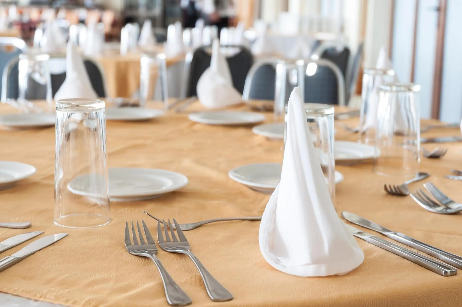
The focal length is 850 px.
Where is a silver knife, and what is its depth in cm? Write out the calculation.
Position in the image: (405, 253)
Endpoints: (346, 225), (455, 273)
Size in pixels = sqrt((455 - 346)^2 + (273 - 225)^2) = 119 px
Real size: about 12.8 cm
Depth = focal length * real size / size in pixels = 850 * 12.8 / 119 = 91.4 cm
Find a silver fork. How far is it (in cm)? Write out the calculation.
Position in the image: (201, 223)
Endpoints: (143, 211), (260, 219)
Size in pixels = sqrt((260 - 143)^2 + (219 - 211)^2) = 117 px
Real size: about 13.9 cm
Depth = focal length * real size / size in pixels = 850 * 13.9 / 117 = 101.0 cm
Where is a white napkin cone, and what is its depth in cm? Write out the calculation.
Position in the image: (305, 211)
Endpoints: (294, 89), (313, 276)
Size in pixels = sqrt((313 - 294)^2 + (276 - 89)^2) = 188 px
Real size: about 19.9 cm
Depth = focal length * real size / size in pixels = 850 * 19.9 / 188 = 90.0 cm
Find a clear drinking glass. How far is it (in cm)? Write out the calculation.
Position in the image: (81, 164)
Endpoints: (80, 99), (81, 227)
Size in pixels = sqrt((81 - 80)^2 + (227 - 99)^2) = 128 px
Real size: about 15.4 cm
Depth = focal length * real size / size in pixels = 850 * 15.4 / 128 = 102.3 cm
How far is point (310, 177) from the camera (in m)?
0.910
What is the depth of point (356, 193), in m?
1.172
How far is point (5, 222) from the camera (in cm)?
100.7
